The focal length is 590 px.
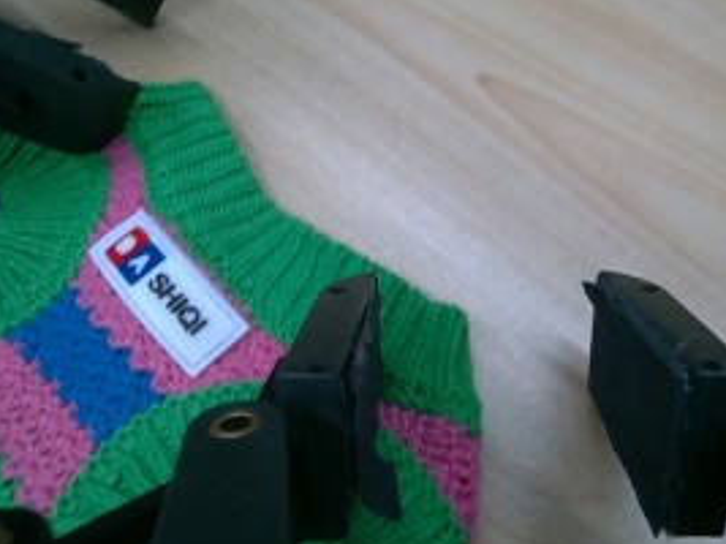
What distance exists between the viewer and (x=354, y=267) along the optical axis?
11.0 centimetres

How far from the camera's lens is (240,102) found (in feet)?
0.518

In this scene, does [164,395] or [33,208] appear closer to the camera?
[164,395]

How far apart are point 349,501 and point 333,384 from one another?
0.014 m

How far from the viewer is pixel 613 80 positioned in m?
0.144

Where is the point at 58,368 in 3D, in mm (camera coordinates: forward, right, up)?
(121, -58, -19)

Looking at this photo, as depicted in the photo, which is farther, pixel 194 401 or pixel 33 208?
pixel 33 208

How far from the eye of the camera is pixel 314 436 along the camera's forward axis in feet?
0.223

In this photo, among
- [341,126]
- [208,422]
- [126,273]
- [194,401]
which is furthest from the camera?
[341,126]

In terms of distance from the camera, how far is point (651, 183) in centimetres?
12.9

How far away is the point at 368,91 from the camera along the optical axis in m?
0.154

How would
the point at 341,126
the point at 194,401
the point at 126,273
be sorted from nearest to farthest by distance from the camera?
1. the point at 194,401
2. the point at 126,273
3. the point at 341,126

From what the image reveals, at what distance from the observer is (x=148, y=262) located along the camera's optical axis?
128 mm

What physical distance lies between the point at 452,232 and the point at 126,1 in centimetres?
11.1

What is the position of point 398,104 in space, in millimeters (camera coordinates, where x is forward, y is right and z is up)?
(150, 9, 42)

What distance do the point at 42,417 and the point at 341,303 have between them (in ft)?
0.221

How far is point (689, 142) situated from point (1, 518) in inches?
5.64

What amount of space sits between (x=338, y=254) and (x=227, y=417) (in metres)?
0.050

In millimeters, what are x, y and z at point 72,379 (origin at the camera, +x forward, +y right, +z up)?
(119, -54, -20)

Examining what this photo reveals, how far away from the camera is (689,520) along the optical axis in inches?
2.59

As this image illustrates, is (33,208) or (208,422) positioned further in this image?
(33,208)

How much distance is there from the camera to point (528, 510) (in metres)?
0.102
